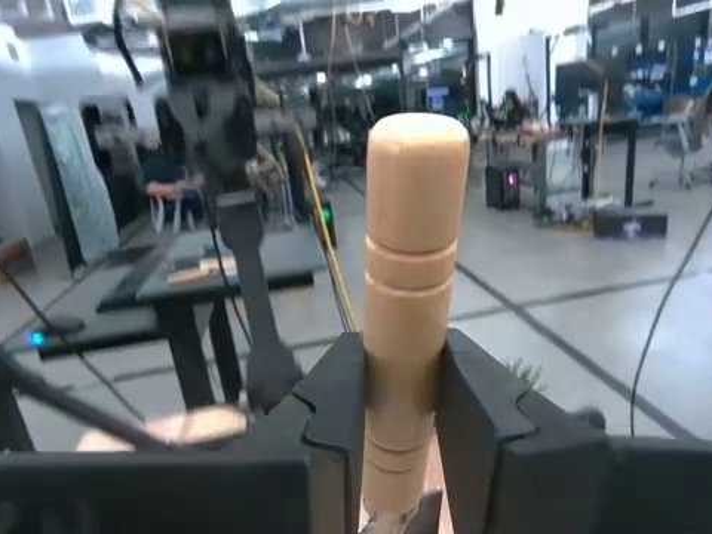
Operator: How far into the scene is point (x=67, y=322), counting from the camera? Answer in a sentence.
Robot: From the lens, point (x=67, y=322) is about 1.16 meters away.
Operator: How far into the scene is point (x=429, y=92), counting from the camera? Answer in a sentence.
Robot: From the lens, point (x=429, y=92) is about 6.08 meters away.
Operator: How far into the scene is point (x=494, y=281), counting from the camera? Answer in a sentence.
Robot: From the lens, point (x=494, y=281) is about 3.66 meters away.
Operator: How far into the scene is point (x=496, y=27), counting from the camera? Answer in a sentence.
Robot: From the lens, point (x=496, y=27) is about 5.73 meters away.
